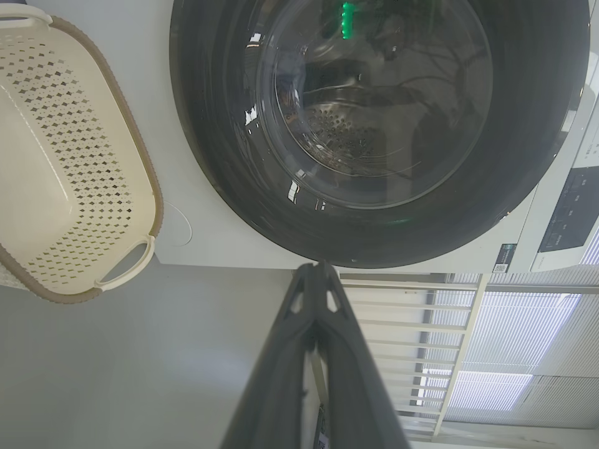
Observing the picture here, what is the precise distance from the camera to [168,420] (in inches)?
27.46

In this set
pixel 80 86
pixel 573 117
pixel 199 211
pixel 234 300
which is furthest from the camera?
pixel 234 300

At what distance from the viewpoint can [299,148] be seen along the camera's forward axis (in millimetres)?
454

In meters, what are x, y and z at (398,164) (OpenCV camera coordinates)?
(0.141, -0.085, 0.425)

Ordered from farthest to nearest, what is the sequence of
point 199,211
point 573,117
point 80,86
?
point 199,211 > point 80,86 > point 573,117

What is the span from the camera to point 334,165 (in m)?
0.456

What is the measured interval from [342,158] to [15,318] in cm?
48.4

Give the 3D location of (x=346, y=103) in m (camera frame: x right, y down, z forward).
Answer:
(0.065, -0.166, 0.411)

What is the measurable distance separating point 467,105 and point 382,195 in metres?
0.161

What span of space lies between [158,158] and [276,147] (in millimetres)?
194

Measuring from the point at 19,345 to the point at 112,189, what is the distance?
0.235 metres

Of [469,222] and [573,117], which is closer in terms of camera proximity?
[573,117]

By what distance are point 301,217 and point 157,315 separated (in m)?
0.421

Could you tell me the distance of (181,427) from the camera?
73.9cm

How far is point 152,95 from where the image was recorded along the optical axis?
1.407ft

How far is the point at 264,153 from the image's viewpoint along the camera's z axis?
42.6 centimetres

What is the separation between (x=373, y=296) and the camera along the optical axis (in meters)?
1.814

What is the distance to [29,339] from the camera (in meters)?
0.423

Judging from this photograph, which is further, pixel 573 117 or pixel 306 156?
pixel 306 156

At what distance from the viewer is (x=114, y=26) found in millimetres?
384

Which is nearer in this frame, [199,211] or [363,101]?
[363,101]

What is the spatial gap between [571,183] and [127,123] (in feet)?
2.031

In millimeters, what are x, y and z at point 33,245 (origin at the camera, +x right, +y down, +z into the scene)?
(-367, 29, 438)
